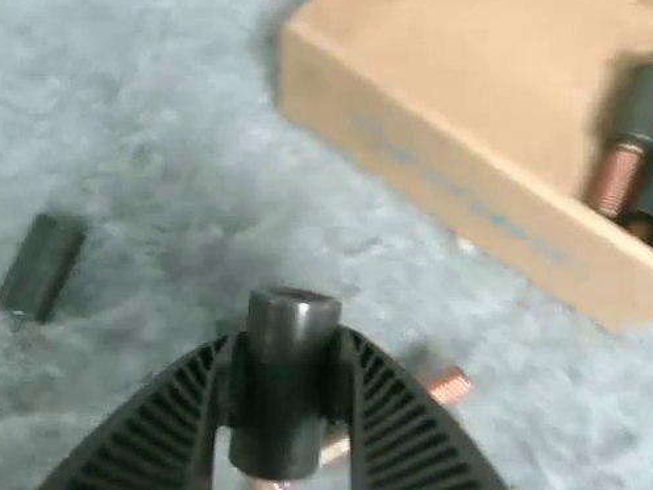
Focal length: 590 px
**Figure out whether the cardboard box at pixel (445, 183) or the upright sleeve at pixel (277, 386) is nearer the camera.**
the upright sleeve

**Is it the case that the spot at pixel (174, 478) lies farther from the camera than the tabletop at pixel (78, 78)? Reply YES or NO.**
NO

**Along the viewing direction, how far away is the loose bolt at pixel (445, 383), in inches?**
7.4 in

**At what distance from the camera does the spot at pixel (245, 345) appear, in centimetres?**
12.7 cm

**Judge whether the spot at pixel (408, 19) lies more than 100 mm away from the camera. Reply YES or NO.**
YES

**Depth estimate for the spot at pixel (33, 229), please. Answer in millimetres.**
201 mm

